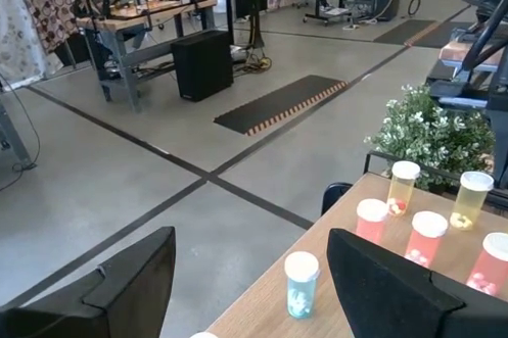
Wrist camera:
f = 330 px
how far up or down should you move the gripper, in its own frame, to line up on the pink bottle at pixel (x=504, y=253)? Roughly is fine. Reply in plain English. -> The gripper's vertical error to the pink bottle at pixel (x=504, y=253), expressed in its own frame, is 8 cm down.
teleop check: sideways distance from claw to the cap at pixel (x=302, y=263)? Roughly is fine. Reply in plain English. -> Relative to the jaws, the side-to-side position of the cap at pixel (x=302, y=263) is 5 cm to the right.
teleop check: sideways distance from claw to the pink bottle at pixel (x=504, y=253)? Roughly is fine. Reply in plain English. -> Relative to the jaws, the side-to-side position of the pink bottle at pixel (x=504, y=253) is 21 cm to the right.
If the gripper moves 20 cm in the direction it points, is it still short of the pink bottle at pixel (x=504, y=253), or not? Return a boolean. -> false
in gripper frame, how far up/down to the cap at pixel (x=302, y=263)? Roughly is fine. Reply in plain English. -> The gripper's vertical error to the cap at pixel (x=302, y=263), expressed in its own frame, is 10 cm down.
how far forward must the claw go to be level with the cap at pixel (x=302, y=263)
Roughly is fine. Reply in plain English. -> The forward distance from the fingertips along the tool axis to the cap at pixel (x=302, y=263) is 14 cm.
